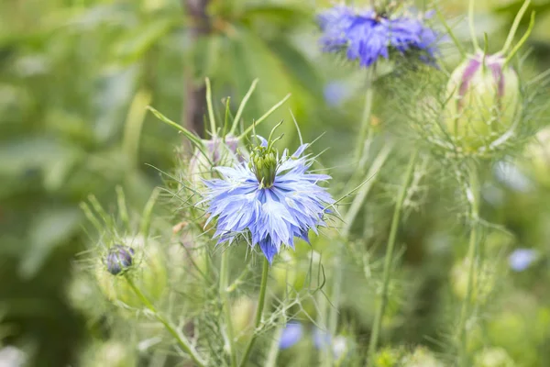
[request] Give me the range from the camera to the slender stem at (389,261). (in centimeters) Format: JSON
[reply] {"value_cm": 31}
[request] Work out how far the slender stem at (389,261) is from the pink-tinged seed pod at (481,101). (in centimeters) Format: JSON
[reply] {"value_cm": 6}
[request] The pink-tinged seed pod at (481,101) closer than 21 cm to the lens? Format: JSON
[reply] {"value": false}
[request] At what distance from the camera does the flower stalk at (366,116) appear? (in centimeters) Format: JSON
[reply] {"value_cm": 32}
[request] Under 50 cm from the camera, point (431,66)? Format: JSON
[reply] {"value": true}
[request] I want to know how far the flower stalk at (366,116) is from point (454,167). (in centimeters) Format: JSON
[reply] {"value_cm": 3}
